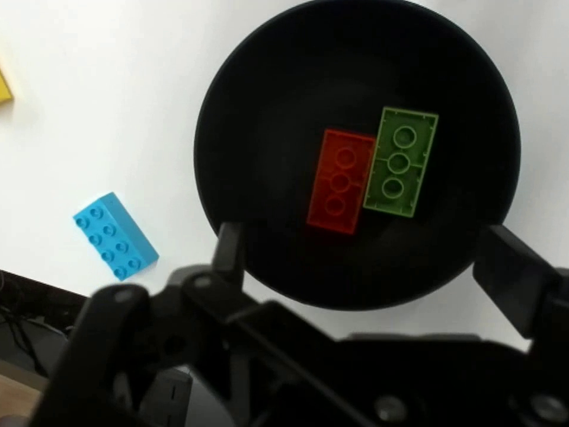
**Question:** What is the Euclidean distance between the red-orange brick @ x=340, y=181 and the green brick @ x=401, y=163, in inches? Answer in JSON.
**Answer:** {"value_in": 1.5}

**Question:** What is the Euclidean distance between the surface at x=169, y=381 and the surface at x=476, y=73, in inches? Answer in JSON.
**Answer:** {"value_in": 42.1}

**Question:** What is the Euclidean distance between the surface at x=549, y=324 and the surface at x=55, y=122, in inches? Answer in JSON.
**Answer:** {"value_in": 13.7}

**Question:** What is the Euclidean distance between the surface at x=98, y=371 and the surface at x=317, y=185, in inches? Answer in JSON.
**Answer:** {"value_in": 8.4}

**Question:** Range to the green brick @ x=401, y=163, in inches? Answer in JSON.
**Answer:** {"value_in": 10.5}

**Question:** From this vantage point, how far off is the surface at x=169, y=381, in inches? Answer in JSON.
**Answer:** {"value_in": 42.6}

